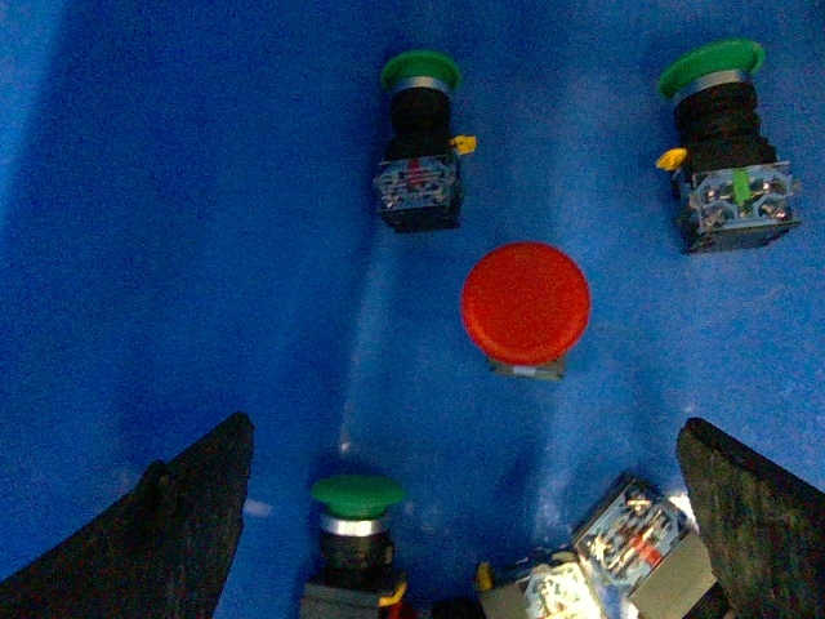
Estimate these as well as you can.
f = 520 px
The fingertips would draw even with the red button near (526, 302) after a forward move of 0.057 m.
For alignment with the red button near (526, 302), the direction of travel is right.
